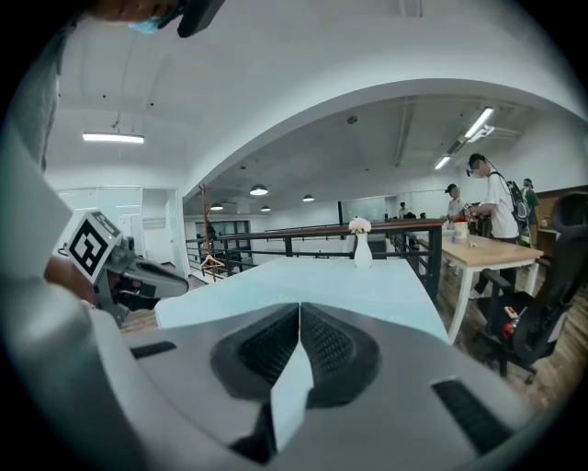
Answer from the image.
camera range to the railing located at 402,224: 0.85 m
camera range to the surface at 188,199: 3.14 m
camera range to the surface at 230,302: 0.50 m
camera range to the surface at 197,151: 2.47 m
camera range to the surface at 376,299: 0.42 m
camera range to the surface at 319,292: 0.54 m
